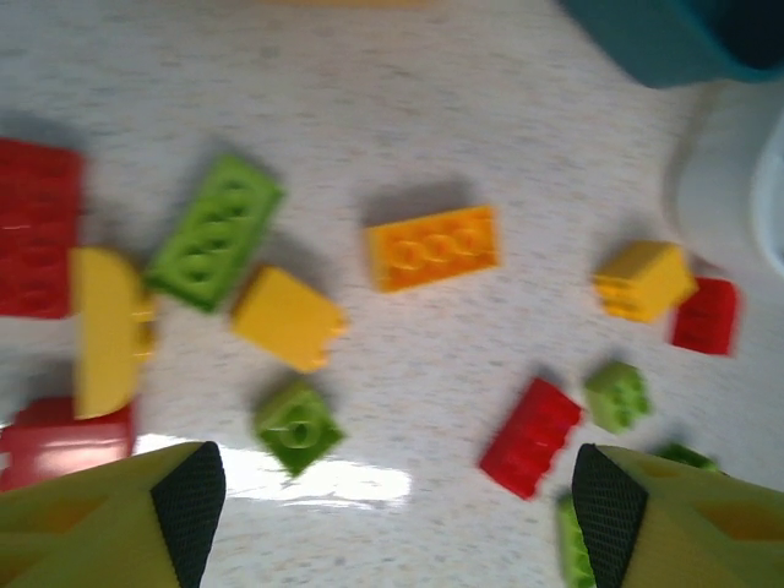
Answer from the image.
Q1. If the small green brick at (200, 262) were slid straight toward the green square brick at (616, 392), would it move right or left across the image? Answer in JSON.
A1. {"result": "right"}

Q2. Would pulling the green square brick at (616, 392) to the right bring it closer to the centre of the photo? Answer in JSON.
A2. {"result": "no"}

